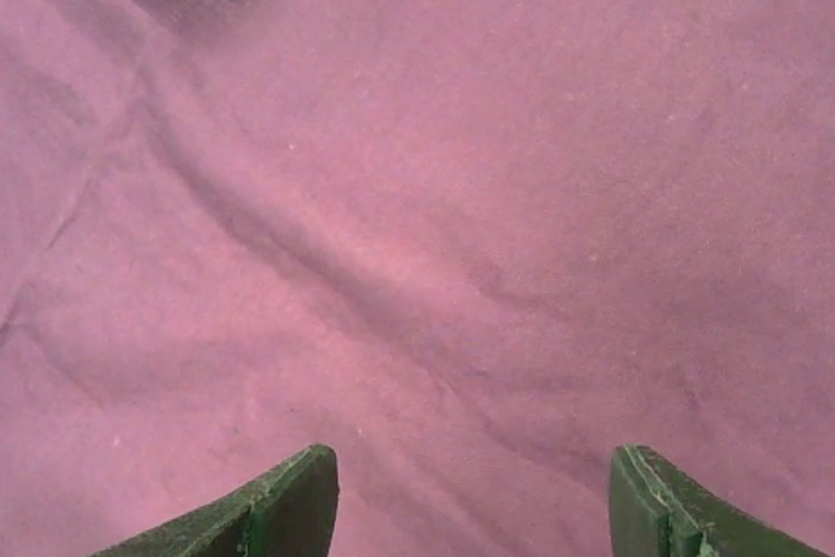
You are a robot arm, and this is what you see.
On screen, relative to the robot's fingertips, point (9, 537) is lower.
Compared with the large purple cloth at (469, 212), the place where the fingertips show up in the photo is lower.
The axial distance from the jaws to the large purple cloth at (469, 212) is 114 mm.
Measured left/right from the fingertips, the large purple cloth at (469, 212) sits 4 mm to the left.
